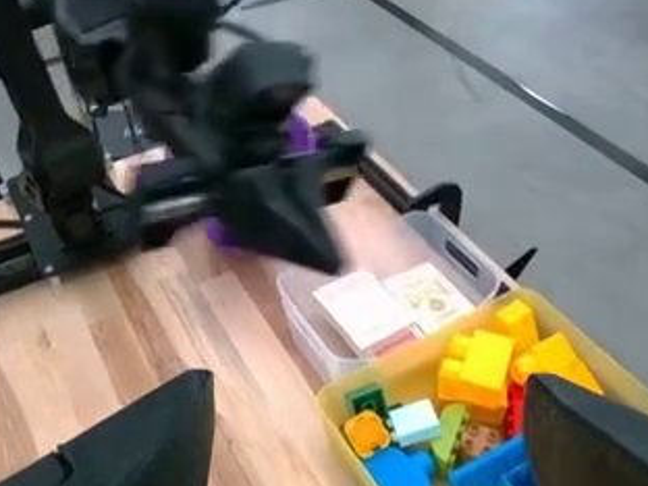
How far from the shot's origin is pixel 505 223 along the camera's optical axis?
2.195 metres

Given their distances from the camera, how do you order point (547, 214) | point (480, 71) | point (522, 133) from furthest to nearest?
point (480, 71)
point (522, 133)
point (547, 214)

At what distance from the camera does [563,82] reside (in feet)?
9.292

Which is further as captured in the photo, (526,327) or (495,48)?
(495,48)

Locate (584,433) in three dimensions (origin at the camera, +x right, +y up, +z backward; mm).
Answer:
(33, -24, -85)

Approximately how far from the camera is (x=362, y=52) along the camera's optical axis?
3.046 meters

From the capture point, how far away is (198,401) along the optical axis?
9.1 centimetres

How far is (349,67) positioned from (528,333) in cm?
244.6

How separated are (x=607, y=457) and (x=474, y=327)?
58.5 cm

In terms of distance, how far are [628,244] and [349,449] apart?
1.821 metres

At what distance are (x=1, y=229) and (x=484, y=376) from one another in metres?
0.628

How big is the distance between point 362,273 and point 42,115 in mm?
375

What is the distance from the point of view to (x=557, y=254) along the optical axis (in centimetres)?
208.5

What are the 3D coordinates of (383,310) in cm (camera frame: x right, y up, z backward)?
(6.2, -7.2, -71.6)

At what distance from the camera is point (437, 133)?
2577 mm

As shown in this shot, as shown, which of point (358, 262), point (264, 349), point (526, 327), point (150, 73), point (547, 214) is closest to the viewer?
point (150, 73)

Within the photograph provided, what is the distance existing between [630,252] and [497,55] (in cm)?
126.0

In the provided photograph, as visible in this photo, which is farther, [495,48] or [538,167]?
[495,48]

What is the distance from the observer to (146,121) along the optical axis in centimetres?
46.2

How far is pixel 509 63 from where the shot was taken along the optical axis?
2941 mm

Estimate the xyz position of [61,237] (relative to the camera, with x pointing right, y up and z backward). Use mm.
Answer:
(-317, 6, -804)

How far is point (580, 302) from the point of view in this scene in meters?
1.946
